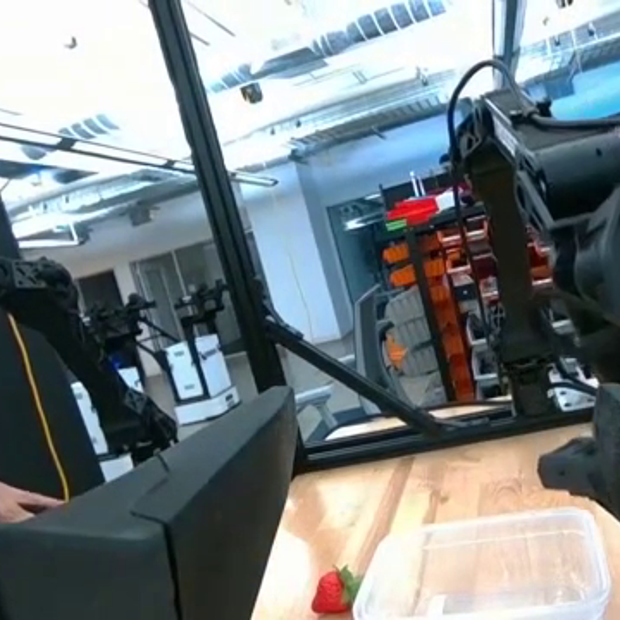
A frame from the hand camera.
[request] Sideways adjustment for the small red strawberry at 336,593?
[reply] Left by 55 mm.
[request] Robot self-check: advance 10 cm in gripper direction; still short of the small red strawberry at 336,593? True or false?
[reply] True.
